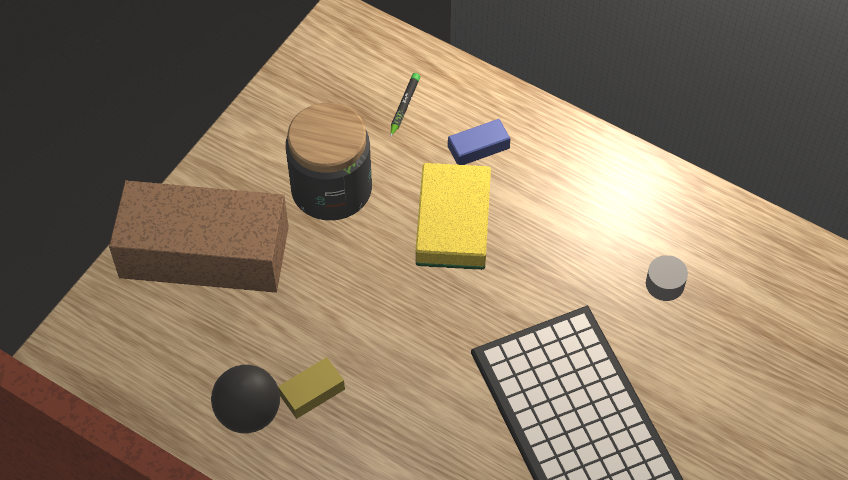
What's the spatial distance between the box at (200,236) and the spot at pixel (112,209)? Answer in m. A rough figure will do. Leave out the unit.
1.2
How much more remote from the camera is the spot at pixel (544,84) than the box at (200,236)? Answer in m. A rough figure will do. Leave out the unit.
0.7
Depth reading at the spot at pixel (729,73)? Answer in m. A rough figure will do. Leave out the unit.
2.1
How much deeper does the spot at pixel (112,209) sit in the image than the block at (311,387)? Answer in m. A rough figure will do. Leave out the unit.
1.2
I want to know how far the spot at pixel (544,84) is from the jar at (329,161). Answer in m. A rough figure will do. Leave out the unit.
0.8
